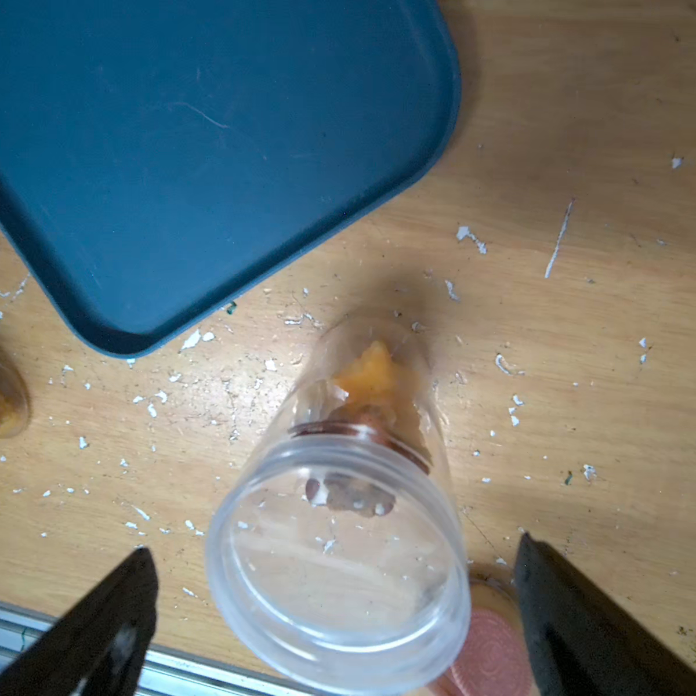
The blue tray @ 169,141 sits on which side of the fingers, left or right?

left

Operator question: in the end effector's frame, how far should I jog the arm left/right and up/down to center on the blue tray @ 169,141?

left 7.9 cm; up 8.6 cm

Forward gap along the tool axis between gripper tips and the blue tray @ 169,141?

14.1 cm

